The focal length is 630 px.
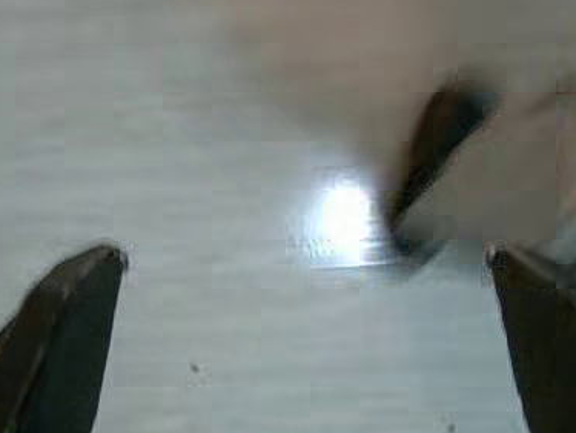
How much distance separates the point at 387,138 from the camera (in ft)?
1.892

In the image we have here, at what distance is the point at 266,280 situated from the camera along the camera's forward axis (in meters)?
0.626

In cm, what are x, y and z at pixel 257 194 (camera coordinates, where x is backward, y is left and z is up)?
(-59.8, 3.0, 2.2)

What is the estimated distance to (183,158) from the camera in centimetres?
58.5

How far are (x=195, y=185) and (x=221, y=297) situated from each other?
119 mm

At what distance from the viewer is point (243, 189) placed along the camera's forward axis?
0.596 metres

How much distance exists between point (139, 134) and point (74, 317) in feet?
1.680

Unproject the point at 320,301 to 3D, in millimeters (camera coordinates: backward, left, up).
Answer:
(-634, -31, -84)

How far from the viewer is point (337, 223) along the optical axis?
23.89 inches

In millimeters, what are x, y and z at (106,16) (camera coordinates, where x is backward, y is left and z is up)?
(-544, 165, 181)

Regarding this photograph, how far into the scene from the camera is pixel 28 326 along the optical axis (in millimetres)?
80

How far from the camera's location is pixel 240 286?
0.627 metres

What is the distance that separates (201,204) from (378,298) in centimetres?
19.8

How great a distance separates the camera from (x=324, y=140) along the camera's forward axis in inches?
22.92

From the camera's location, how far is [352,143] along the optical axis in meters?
0.582
